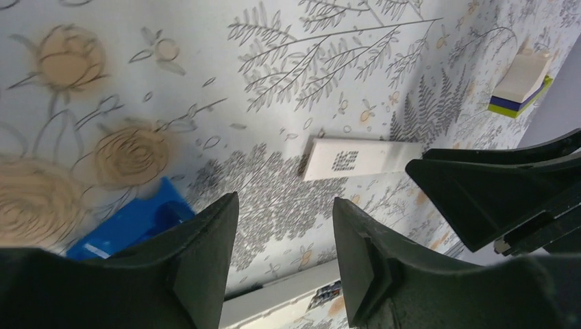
<question>Tell me if the blue blob at column 130, row 223 is further right than the fingers. Answer yes or no.</question>
<answer>no</answer>
